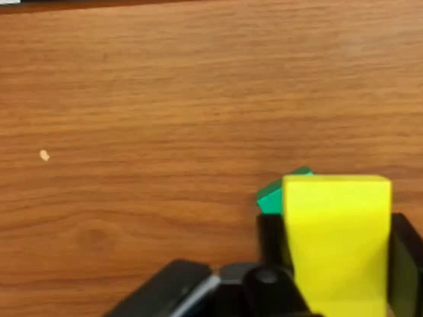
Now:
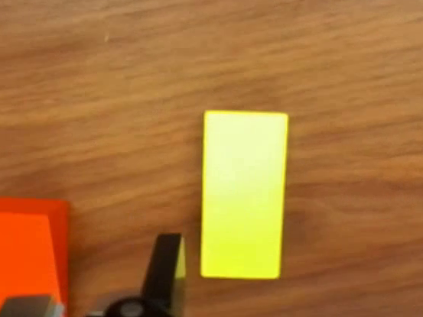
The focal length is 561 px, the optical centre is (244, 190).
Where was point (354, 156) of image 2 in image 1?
[143, 195]
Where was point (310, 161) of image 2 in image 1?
[111, 195]
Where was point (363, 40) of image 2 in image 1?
[155, 114]
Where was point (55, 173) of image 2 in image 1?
out of view
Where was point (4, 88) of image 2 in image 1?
out of view
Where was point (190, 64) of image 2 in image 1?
[31, 114]
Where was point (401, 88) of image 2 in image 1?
[180, 151]
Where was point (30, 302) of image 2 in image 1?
on the gripper
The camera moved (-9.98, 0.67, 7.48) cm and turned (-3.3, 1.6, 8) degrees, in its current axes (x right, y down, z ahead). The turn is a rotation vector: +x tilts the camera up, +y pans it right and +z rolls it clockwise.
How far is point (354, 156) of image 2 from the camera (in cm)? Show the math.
Same point in image 1: (143, 195)
Lens distortion: small
Corrected for the turn = (143, 195) rotated by (3.3, -1.6, -8) degrees = (126, 178)
Disparity in x = 126 - 354 = -228 px
Pixels from centre = 126 - 244 = -118 px
Depth = (focal length * move right - pixels from centre * move ahead) / disparity = (561 * (-9.98) - (-118) * 7.48) / (-228) = (-5598.78 - (-882.64)) / (-228) = -4716.14 / (-228) = 20.7 cm
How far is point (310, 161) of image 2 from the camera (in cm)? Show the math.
Same point in image 1: (111, 195)
Lens distortion: small
Corrected for the turn = (111, 195) rotated by (3.3, -1.6, -8) degrees = (94, 182)
Disparity in x = 94 - 310 = -216 px
Pixels from centre = 94 - 244 = -150 px
Depth = (focal length * move right - pixels from centre * move ahead) / disparity = (561 * (-9.98) - (-150) * 7.48) / (-216) = (-5598.78 - (-1122)) / (-216) = -4476.78 / (-216) = 20.7 cm
